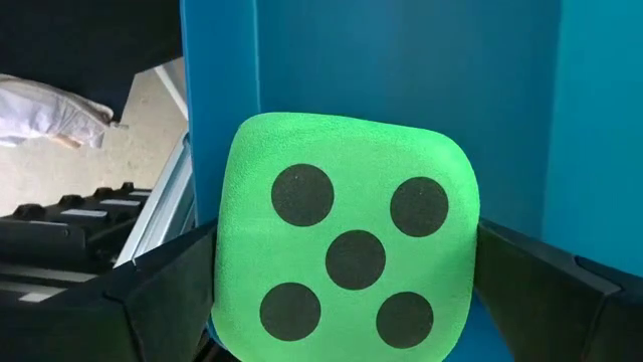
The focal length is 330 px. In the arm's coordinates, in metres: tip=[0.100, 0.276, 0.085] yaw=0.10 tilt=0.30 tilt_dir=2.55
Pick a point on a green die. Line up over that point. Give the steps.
Green die: at (345, 261)
Where the gripper would land: (351, 235)
Offset right in the image ≈ 0.001 m
Offset up in the image ≈ -0.001 m
Image right, in the arm's axes = (cos(yaw), sin(yaw)) = (cos(0.10), sin(0.10)) = (0.995, 0.100)
Image up, in the arm's axes = (-sin(yaw), cos(yaw)) = (-0.100, 0.995)
Move = offset right × image right + offset up × image up = 0.001 × (0.995, 0.100) + (-0.001) × (-0.100, 0.995) = (0.001, -0.001) m
New position = tip + move = (0.100, 0.276) + (0.001, -0.001) = (0.101, 0.275) m
Length of the move = √(0.001² + (-0.001)²) = 0.001 m
Lined up to begin with (within 0.02 m)? 0.001 < 0.02, so yes
